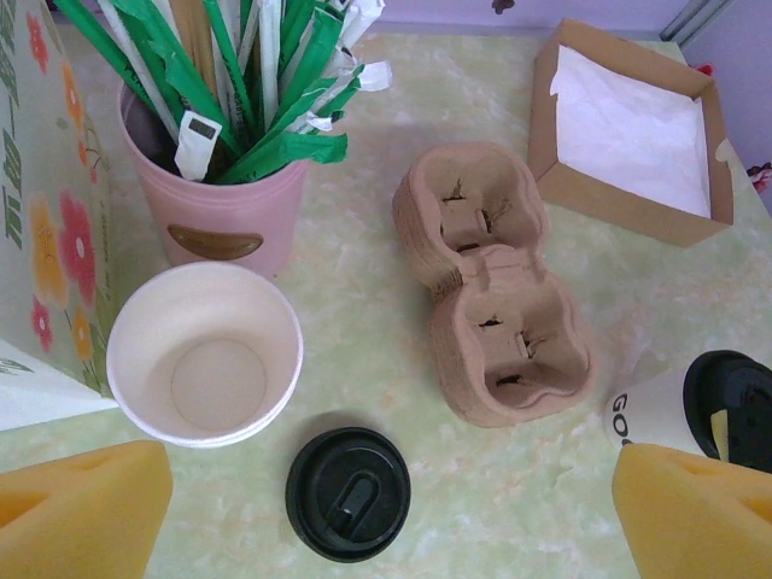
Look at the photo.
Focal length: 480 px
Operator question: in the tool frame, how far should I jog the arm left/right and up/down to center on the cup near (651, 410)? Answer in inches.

7.9 to the right; 7.3 down

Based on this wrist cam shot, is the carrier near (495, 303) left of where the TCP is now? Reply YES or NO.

NO

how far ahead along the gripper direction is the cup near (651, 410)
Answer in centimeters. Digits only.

20.6

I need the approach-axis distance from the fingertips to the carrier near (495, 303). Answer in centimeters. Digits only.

23.5

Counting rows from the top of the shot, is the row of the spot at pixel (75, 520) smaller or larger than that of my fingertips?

larger

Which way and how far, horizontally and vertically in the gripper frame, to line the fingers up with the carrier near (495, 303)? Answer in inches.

3.0 to the right; 4.3 down

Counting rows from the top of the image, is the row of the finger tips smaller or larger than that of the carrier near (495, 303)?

larger

